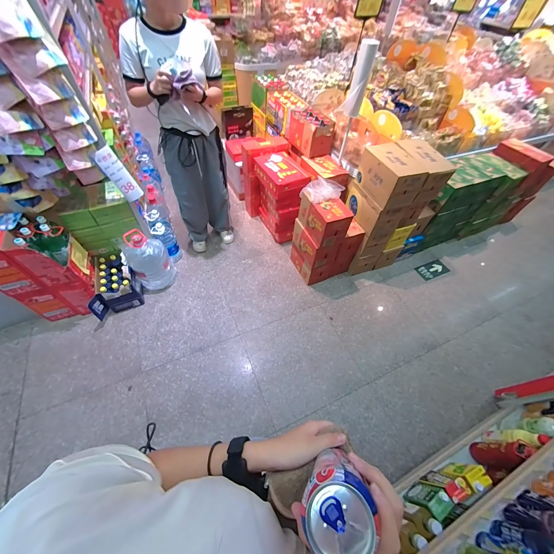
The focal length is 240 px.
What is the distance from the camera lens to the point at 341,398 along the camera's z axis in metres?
1.427

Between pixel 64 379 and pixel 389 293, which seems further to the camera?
pixel 389 293

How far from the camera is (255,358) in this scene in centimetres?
153.4

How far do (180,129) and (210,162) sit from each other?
258 mm

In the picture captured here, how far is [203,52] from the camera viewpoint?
1.201 meters

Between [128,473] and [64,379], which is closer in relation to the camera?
[128,473]

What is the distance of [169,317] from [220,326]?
0.367m

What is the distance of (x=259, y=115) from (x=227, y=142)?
1.351 feet

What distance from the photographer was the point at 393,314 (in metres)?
1.803

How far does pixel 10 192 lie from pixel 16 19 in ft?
2.319

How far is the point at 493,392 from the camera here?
1.546 meters

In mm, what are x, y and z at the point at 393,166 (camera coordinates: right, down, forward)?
(665, -628, 1371)

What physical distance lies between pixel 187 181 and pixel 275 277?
925mm

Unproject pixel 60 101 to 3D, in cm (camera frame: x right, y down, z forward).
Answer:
(-87.9, -71.2, 97.7)

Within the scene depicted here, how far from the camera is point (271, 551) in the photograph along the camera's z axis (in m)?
0.213

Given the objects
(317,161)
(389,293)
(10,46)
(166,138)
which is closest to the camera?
(10,46)

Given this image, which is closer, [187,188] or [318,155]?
[187,188]

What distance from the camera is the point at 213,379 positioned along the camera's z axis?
1.462 m

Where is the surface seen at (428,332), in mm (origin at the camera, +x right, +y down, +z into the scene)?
(1096, 398, 1741)

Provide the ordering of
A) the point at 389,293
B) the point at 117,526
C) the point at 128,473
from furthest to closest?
the point at 389,293, the point at 128,473, the point at 117,526

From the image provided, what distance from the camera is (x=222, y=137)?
2462 mm

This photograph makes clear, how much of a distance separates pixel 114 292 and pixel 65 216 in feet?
1.652

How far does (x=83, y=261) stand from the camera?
148.7cm
